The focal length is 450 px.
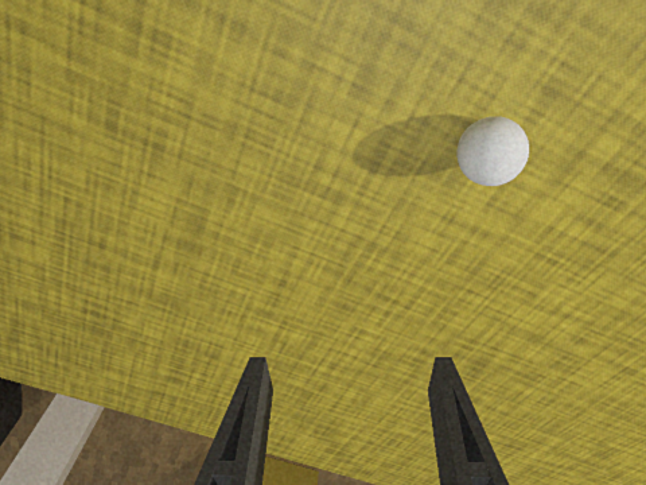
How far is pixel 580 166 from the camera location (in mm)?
209

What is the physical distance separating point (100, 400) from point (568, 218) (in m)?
0.378

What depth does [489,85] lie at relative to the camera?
7.52 inches

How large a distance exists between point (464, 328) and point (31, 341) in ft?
1.024

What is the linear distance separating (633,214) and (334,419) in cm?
26.0

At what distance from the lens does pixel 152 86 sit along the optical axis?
20.8cm

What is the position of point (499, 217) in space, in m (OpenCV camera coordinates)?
(0.093, -0.013, 0.231)

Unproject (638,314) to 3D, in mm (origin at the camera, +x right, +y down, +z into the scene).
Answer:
(190, 43, 262)

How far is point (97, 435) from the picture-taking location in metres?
2.285

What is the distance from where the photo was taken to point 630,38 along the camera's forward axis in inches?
6.85

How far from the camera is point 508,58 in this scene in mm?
184

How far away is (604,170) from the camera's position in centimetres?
20.9

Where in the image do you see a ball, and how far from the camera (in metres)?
(493, 151), 0.180 metres

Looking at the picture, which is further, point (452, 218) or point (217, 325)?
point (217, 325)

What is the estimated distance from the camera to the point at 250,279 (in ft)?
0.910

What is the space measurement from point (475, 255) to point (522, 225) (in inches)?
1.17
